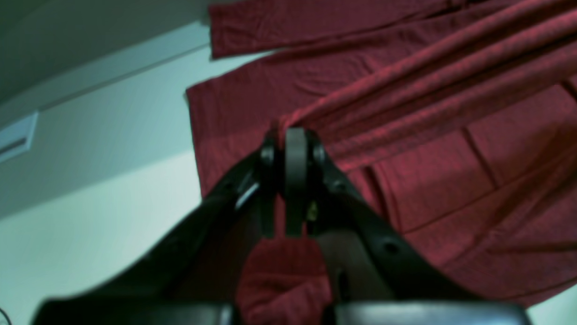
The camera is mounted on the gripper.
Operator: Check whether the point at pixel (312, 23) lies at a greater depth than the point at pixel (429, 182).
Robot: yes
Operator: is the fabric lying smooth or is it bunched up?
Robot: bunched up and creased
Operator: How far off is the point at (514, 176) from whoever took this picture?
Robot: 22.4 cm
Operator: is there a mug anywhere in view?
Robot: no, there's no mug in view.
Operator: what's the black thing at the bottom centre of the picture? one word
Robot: gripper
